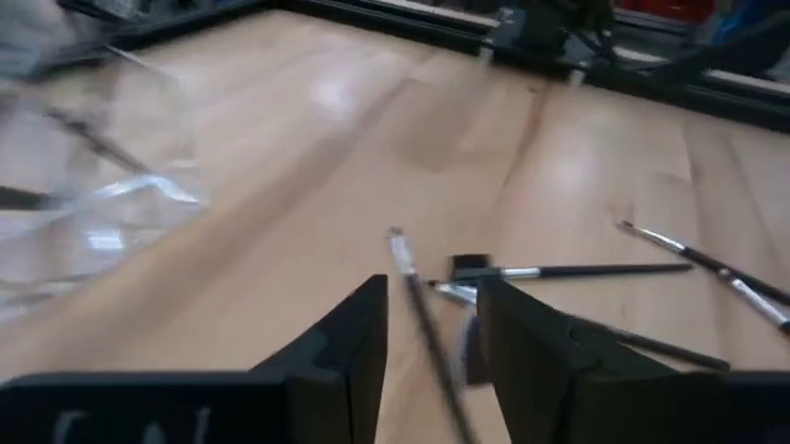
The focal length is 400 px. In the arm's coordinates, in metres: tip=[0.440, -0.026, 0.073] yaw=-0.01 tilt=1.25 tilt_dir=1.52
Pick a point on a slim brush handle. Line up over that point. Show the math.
Slim brush handle: at (689, 253)
Where the gripper would land: (398, 425)
Gap right in the picture ≈ 0.184 m
Gap up in the picture ≈ 0.112 m
Picture right, in the arm's axes = (cos(yaw), sin(yaw)) = (cos(-0.01), sin(-0.01)) = (1.000, -0.010)
Picture up, in the arm's axes = (-sin(yaw), cos(yaw)) = (0.010, 1.000)
Move = gap right · picture right + gap up · picture up = 0.184 · (1.000, -0.010) + 0.112 · (0.010, 1.000) = (0.185, 0.110) m
Target = tip + move = (0.440, -0.026) + (0.185, 0.110) = (0.625, 0.084) m
Length of the move = √(0.185² + 0.110²) = 0.215 m
Lined up already (within 0.02 m)? 0.215 ≥ 0.02, so no
